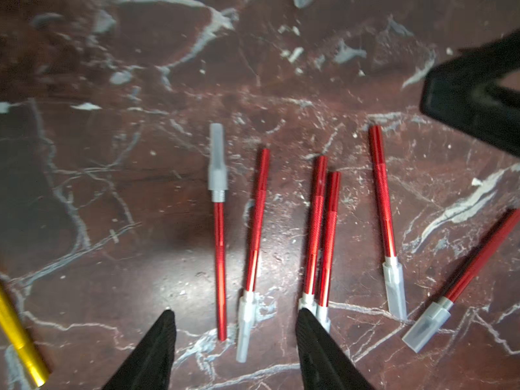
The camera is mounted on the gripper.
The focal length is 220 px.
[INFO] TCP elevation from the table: 6.4 centimetres.
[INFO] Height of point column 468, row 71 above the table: 9.0 centimetres.
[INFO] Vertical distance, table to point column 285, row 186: 0.0 centimetres.
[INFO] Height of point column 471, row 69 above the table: 9.1 centimetres.
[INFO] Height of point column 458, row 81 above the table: 8.8 centimetres.
